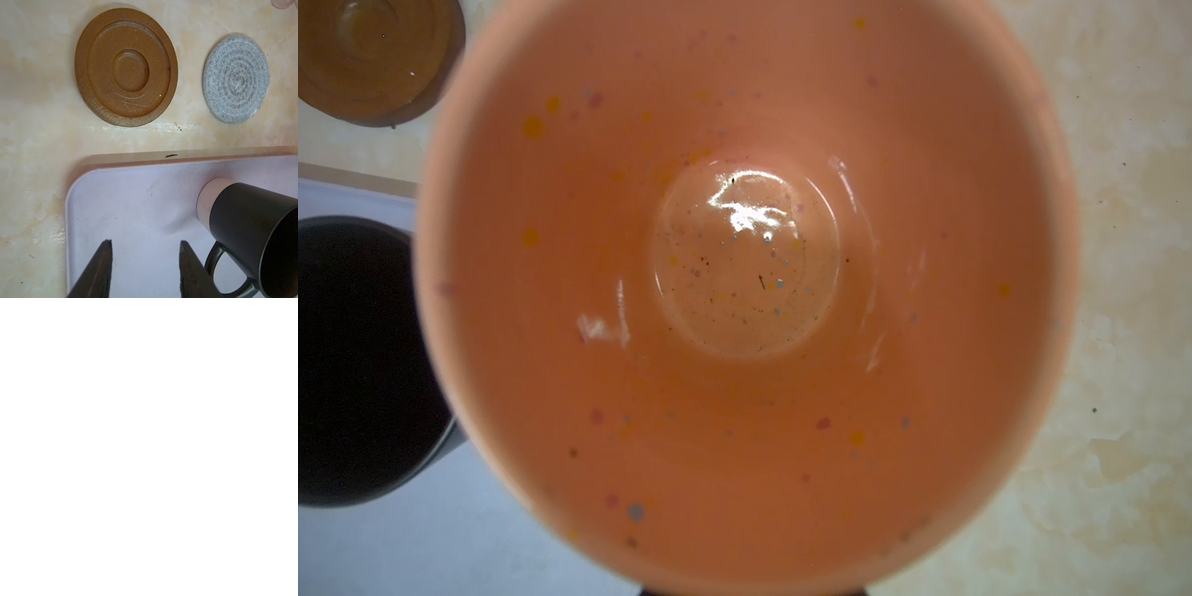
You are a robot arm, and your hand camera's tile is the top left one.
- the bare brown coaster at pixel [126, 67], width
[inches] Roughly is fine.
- About 4 inches.
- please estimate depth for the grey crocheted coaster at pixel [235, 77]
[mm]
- About 245 millimetres.
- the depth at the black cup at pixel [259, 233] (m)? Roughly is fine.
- About 0.16 metres.
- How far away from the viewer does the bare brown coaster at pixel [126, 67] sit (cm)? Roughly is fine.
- About 20 centimetres.
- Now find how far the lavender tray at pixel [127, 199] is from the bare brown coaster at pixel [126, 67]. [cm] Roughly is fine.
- About 14 centimetres.
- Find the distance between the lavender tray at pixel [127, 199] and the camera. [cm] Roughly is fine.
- About 22 centimetres.
